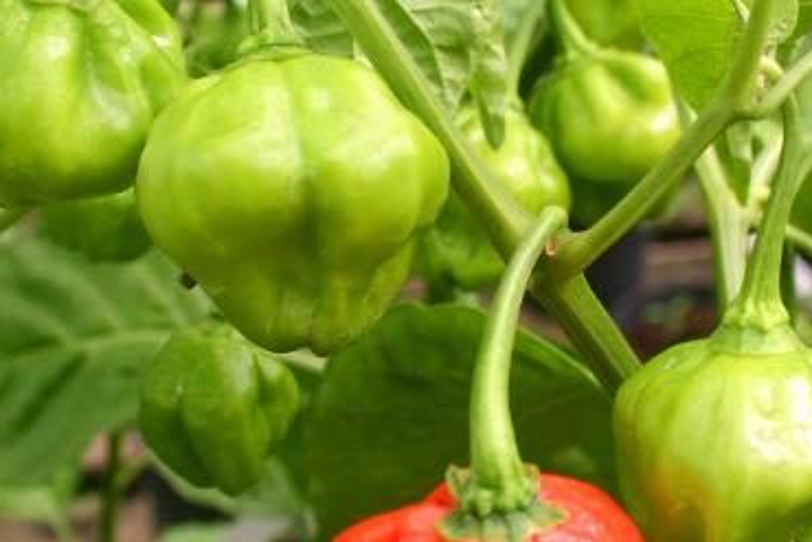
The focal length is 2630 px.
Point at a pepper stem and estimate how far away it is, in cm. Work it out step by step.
Pixel: (492, 409)
Opposite edges: (479, 536), (549, 207)
Size in the image = √((549 - 479)² + (536 - 207)²) = 336 px
Actual size ≈ 4.8 cm
Distance from the camera = focal length × actual size / size in the image = 2630 × 4.8 / 336 = 37.6 cm
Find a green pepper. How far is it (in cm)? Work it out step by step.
Pixel: (292, 196)
Opposite edges: (174, 102), (400, 284)
Size in the image = √((400 - 174)² + (284 - 102)²) = 290 px
Actual size ≈ 4.1 cm
Distance from the camera = focal length × actual size / size in the image = 2630 × 4.1 / 290 = 37.2 cm
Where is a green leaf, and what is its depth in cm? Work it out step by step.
Pixel: (426, 413)
Opposite edges: (306, 433), (602, 391)
Size in the image = √((602 - 306)² + (433 - 391)²) = 299 px
Actual size ≈ 5.6 cm
Distance from the camera = focal length × actual size / size in the image = 2630 × 5.6 / 299 = 49.3 cm
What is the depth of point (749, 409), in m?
0.39
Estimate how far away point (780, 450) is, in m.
0.39
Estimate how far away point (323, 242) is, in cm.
37.3
